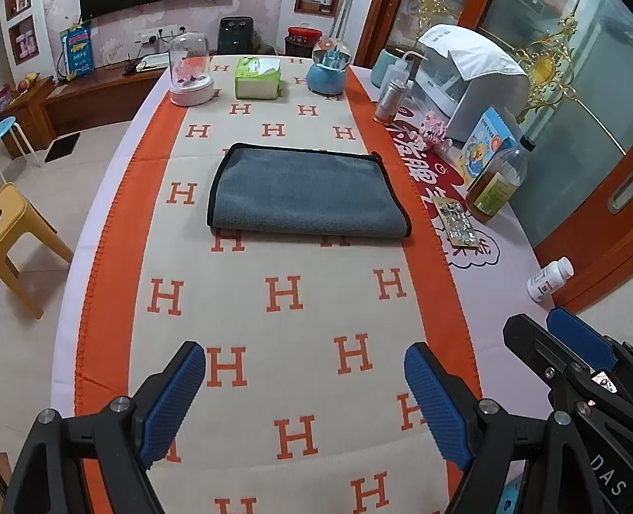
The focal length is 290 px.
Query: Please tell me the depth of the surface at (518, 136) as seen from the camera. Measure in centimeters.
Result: 41.7 centimeters.
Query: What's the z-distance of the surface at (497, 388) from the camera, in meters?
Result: About 0.341 meters from the camera.
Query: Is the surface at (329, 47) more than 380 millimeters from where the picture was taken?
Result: Yep
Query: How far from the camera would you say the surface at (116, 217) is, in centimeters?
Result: 36.3 centimeters, roughly.
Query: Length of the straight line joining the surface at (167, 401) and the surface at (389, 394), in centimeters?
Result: That's roughly 29.9 centimeters.
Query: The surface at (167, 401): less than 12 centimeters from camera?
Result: Yep
